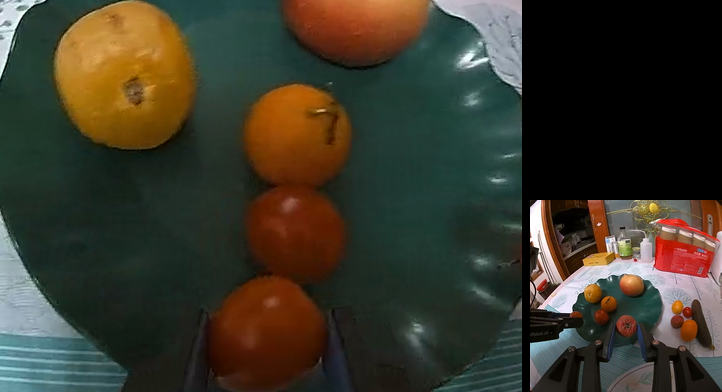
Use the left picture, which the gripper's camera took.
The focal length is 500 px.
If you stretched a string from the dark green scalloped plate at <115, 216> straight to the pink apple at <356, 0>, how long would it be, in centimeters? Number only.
13.0

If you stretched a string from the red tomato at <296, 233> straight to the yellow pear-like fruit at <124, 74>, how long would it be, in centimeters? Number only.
7.9

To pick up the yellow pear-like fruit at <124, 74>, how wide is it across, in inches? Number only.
1.9

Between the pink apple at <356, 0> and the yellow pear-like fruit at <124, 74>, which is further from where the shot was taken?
pink apple

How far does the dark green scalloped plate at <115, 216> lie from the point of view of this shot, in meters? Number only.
0.179

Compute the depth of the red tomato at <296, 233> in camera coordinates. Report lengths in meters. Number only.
0.168

